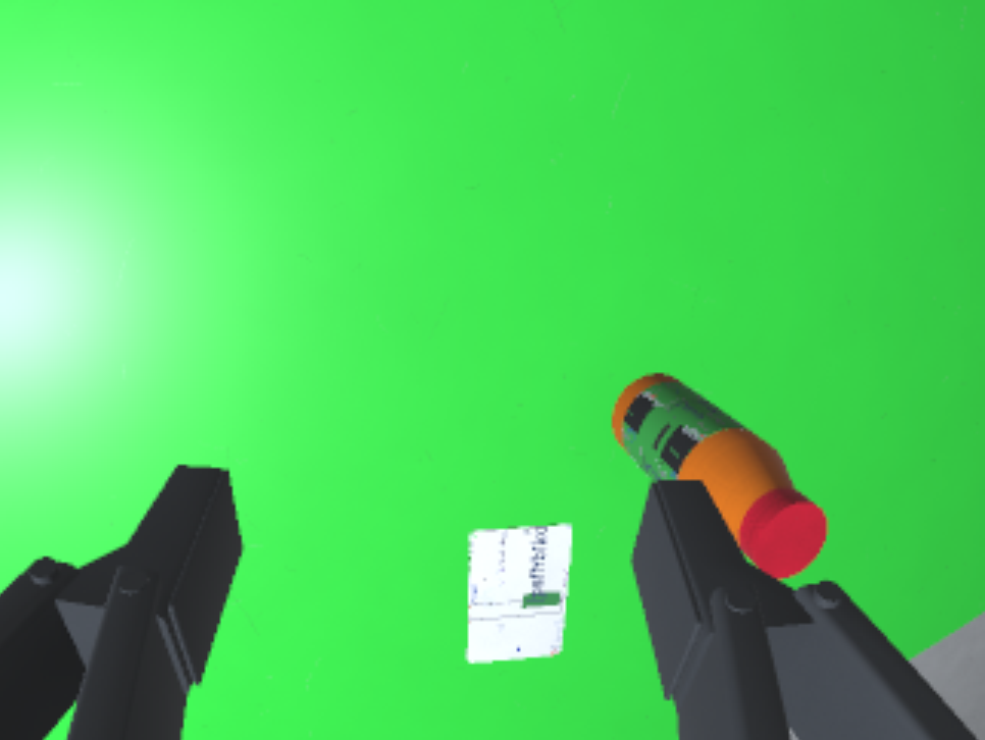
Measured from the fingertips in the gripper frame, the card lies 4.2cm right, 20.1cm down and 16.7cm forward.
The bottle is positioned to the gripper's right.
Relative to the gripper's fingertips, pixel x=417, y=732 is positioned 1.1cm left, 29.8cm down and 13.7cm forward.
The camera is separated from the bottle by 24.8cm.
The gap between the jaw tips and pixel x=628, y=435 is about 21.9cm.
